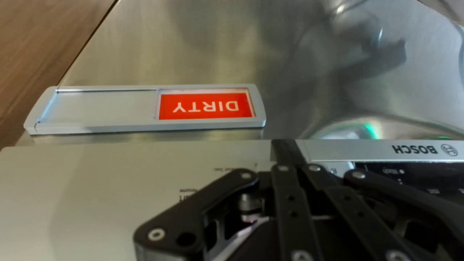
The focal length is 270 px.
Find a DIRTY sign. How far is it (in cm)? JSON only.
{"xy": [98, 108], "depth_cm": 20.9}
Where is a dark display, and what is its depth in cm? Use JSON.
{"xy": [421, 177], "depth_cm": 18.2}
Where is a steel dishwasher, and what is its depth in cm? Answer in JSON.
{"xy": [217, 44], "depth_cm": 32.5}
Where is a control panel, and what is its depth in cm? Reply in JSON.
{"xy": [90, 181], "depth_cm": 16.4}
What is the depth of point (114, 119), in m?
0.20
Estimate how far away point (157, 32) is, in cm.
33.3
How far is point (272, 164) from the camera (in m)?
0.18
